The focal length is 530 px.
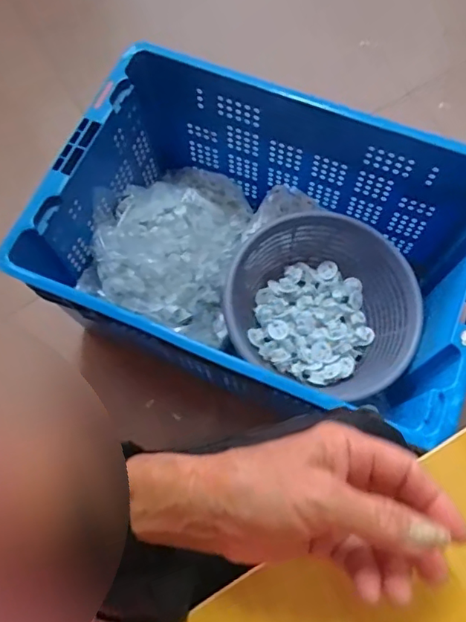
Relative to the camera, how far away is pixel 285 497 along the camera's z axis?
0.264 m

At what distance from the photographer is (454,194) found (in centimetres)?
79.5

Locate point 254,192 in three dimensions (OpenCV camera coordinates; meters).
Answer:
(0.041, -0.224, 0.999)

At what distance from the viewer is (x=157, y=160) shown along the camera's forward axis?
95.5cm

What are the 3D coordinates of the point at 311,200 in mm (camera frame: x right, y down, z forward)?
(136, -192, 920)

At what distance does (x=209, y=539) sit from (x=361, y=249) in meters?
0.685

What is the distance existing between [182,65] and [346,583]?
2.239 feet

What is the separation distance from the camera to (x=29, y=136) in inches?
55.58

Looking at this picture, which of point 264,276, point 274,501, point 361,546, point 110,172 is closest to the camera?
point 274,501

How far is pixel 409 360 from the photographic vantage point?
766 millimetres

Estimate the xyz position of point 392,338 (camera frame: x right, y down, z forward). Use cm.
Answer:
(25.3, 4.3, 84.6)

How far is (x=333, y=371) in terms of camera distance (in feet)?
2.743

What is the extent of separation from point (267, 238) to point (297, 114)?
0.616 ft

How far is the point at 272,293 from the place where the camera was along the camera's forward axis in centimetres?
87.5

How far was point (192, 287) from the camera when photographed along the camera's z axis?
0.844 meters

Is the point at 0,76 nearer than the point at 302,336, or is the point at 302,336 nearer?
the point at 302,336

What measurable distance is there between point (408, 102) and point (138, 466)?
106.1 centimetres

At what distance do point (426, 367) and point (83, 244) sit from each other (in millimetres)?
526

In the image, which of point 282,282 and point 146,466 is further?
point 282,282

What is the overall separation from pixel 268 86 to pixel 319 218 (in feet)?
0.717

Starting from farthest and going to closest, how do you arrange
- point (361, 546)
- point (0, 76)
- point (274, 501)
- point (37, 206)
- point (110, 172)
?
point (0, 76)
point (110, 172)
point (37, 206)
point (361, 546)
point (274, 501)

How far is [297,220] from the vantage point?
841mm

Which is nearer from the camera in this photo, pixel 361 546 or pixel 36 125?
pixel 361 546
